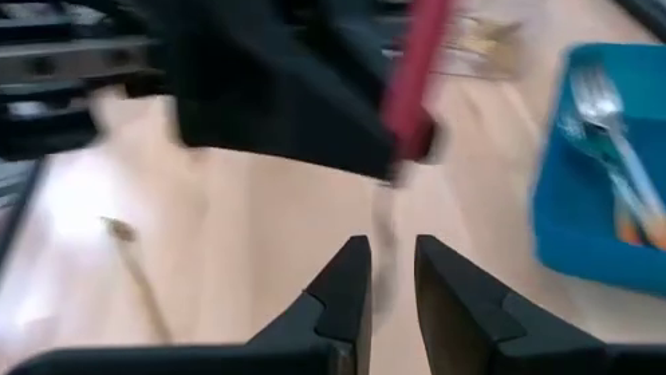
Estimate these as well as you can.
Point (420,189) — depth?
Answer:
~38.3 cm
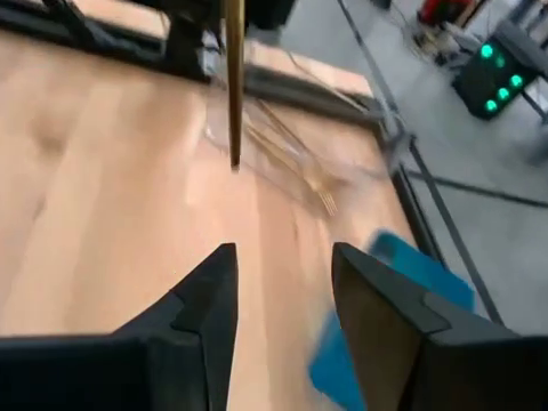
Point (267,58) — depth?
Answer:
~68.1 cm
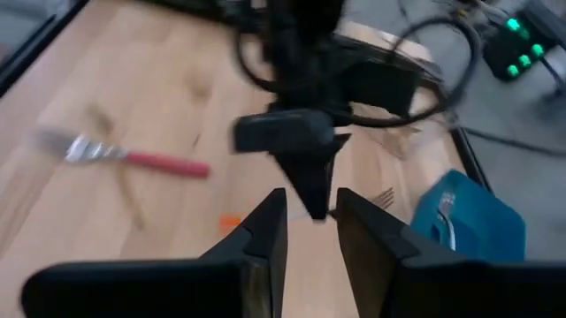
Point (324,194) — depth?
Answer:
~24.1 cm
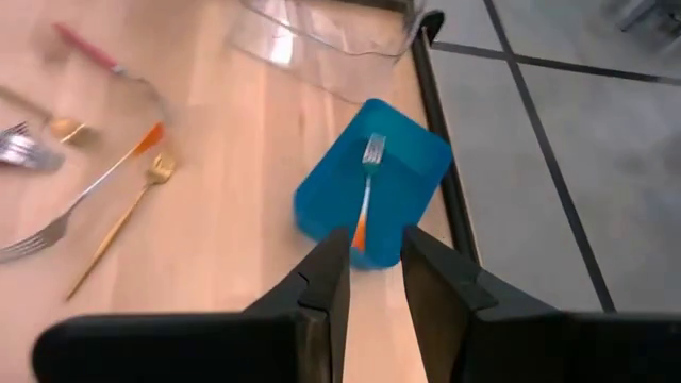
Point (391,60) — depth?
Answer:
~56.3 cm
